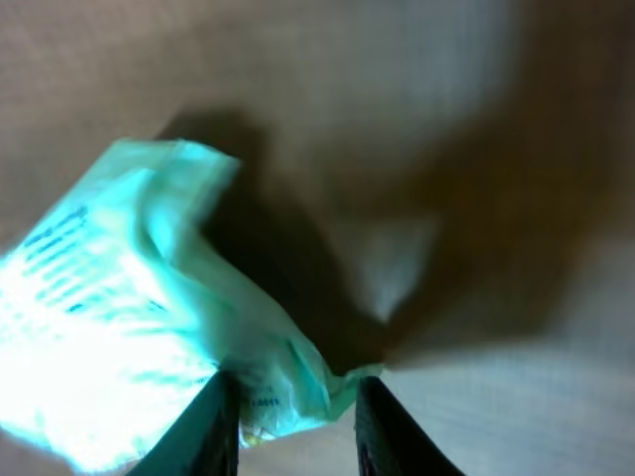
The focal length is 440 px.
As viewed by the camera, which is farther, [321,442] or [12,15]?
[321,442]

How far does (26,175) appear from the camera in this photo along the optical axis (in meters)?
0.119

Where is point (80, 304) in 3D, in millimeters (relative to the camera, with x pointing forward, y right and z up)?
(93, -51, -14)

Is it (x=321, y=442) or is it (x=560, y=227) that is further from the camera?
(x=321, y=442)

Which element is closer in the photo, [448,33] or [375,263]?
[448,33]

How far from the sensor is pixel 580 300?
0.077m

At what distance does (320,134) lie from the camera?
0.265 feet

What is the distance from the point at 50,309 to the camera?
0.096 metres

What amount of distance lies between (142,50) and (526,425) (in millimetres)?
113

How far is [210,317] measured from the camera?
8.7cm

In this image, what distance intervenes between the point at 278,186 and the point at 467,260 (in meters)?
0.040

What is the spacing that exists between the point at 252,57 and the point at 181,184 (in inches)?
1.09

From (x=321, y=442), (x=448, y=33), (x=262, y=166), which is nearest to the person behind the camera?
(x=448, y=33)

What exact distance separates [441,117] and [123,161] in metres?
0.064

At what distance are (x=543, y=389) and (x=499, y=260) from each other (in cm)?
3.1

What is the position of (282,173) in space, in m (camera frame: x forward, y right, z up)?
(0.088, -0.007, 0.013)

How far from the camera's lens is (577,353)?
8.2 cm

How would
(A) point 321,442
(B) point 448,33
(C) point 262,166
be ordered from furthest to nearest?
(A) point 321,442, (C) point 262,166, (B) point 448,33

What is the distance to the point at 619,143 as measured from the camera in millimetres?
64

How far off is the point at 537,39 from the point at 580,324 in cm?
5.0

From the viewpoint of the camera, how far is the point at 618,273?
7.3cm

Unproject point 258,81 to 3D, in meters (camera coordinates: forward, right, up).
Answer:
(0.080, -0.011, 0.029)

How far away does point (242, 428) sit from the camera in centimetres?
9.2
